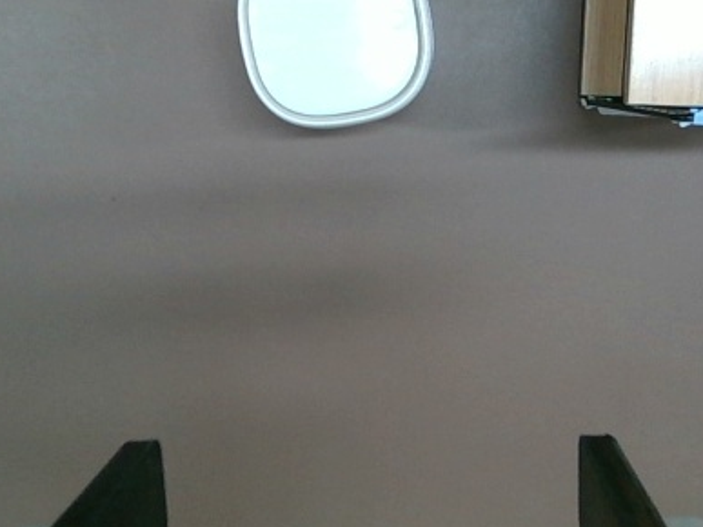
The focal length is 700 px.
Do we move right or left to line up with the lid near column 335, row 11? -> left
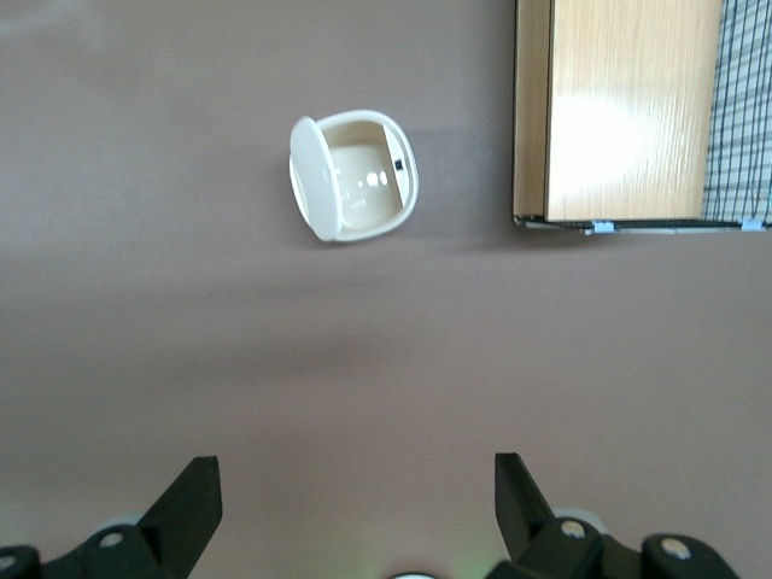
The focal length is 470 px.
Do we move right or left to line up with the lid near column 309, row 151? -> left
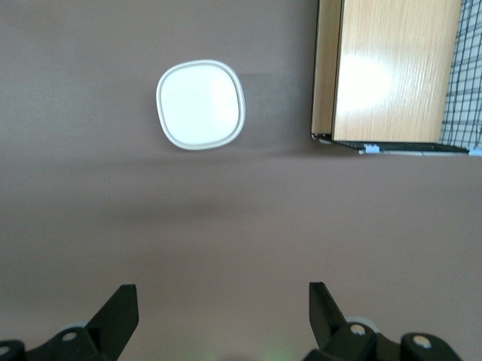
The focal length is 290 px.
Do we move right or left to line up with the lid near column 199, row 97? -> left
